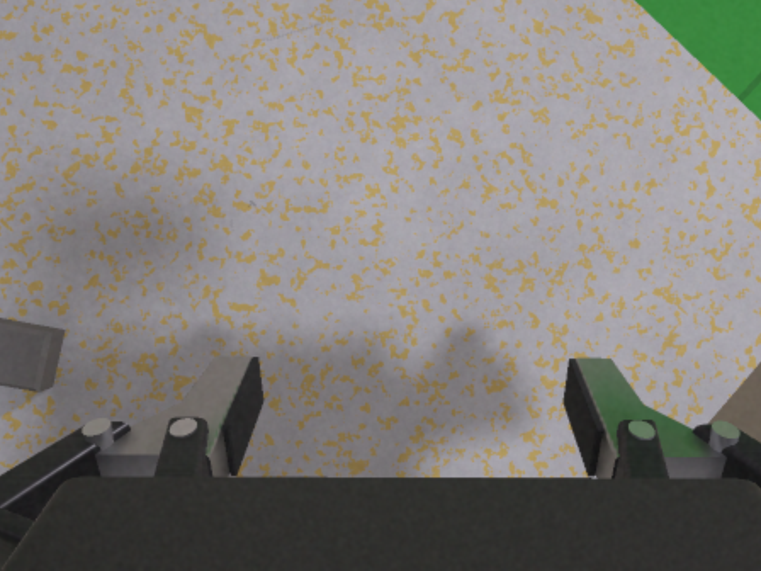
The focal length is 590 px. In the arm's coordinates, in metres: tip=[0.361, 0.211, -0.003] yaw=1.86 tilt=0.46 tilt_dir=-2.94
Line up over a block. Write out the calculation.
Block: at (24, 354)
Where the gripper would land: (406, 346)
Offset right in the image ≈ -0.109 m
Offset up in the image ≈ -0.001 m
Image right, in the arm's axes = (cos(yaw), sin(yaw)) = (cos(1.86), sin(1.86)) = (-0.285, 0.958)
Image up, in the arm's axes = (-sin(yaw), cos(yaw)) = (-0.958, -0.285)
Move = offset right × image right + offset up × image up = -0.109 × (-0.285, 0.958) + (-0.001) × (-0.958, -0.285) = (0.032, -0.104) m
New position = tip + move = (0.361, 0.211) + (0.032, -0.104) = (0.393, 0.107) m
Distance to move = √(0.032² + (-0.104)²) = 0.109 m
Lined up already (within 0.02 m)? 0.109 ≥ 0.02, so no
